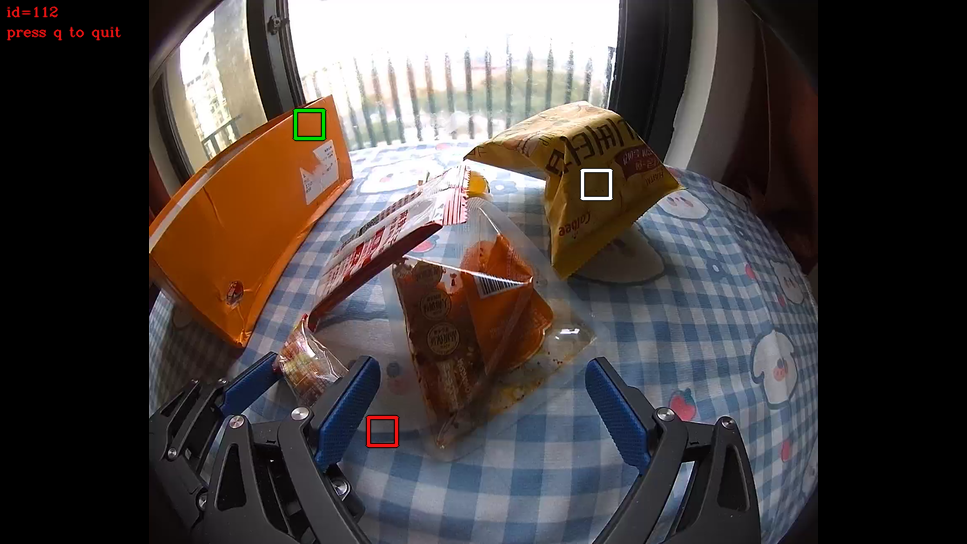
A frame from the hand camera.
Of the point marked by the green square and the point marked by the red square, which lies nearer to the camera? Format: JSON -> {"result": "point marked by the red square"}
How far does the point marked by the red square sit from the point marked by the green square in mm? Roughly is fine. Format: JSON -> {"result_mm": 251}
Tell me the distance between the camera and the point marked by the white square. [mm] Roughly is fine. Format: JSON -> {"result_mm": 146}
